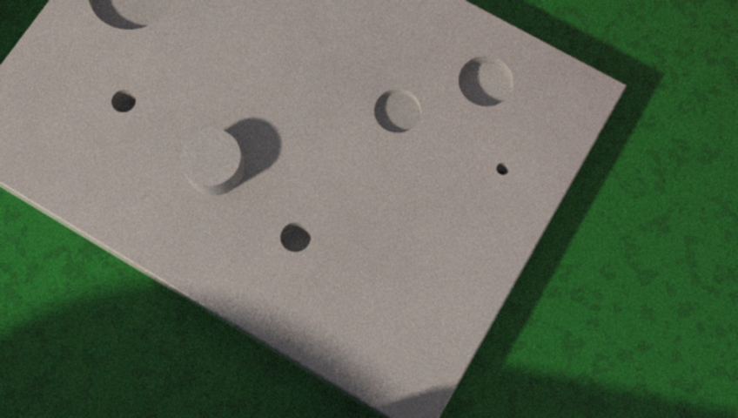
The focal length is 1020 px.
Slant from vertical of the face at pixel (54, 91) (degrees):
90°
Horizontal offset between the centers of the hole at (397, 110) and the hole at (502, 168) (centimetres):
4 centimetres
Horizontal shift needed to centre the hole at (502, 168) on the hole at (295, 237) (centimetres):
7 centimetres
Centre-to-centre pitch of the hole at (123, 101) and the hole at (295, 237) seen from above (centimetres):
7 centimetres
